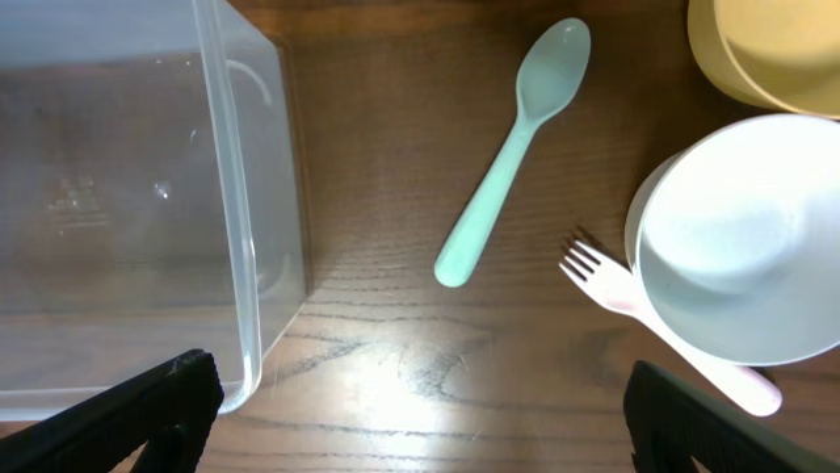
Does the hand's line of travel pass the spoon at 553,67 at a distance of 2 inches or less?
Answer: No.
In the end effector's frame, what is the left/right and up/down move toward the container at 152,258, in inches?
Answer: 7 to the left; 2 down
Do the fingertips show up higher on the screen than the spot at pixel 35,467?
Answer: Yes.
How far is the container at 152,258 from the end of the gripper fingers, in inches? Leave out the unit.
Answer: 10
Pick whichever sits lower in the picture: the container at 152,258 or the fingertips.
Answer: The fingertips.
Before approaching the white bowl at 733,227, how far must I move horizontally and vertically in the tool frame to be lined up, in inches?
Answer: 7 to the right; 1 down
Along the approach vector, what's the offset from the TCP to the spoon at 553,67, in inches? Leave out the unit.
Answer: 7
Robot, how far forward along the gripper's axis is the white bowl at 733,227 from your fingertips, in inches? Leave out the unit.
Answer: 6
